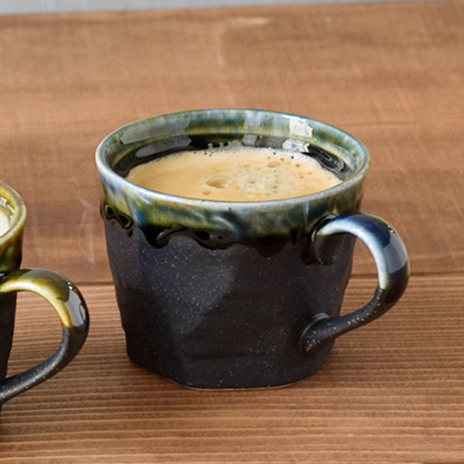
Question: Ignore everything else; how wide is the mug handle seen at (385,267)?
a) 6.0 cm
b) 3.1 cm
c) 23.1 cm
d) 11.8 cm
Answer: b)

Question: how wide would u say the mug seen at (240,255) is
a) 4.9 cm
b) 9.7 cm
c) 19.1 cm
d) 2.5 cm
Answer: b)

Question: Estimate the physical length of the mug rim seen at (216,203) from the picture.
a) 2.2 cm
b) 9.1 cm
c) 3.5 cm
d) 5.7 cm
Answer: b)

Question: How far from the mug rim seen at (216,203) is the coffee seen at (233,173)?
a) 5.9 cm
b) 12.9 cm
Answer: a)

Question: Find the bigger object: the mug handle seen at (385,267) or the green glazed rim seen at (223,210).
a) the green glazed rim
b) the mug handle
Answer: a)

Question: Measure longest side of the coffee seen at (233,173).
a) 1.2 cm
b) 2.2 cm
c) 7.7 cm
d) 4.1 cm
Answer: c)

